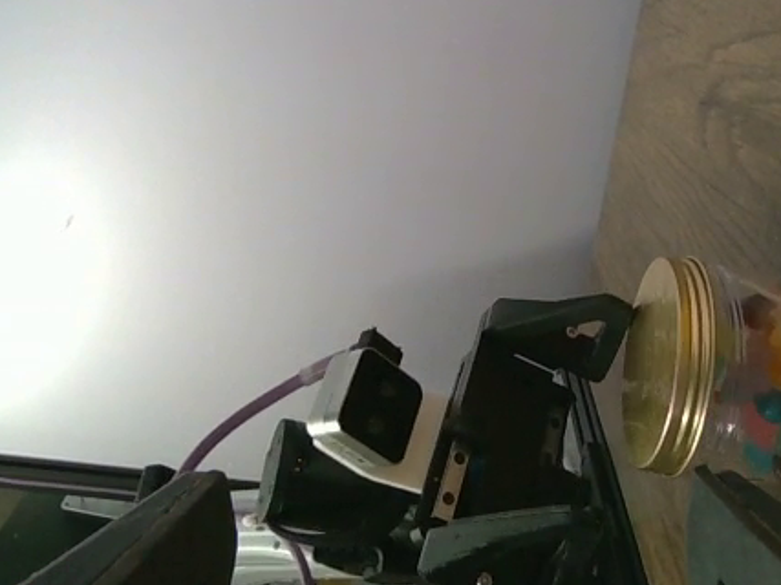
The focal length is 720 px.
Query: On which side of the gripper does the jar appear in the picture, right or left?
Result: right
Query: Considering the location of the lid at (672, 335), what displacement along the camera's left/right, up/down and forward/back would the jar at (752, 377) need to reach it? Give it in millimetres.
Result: left: 29, up: 15 and back: 0
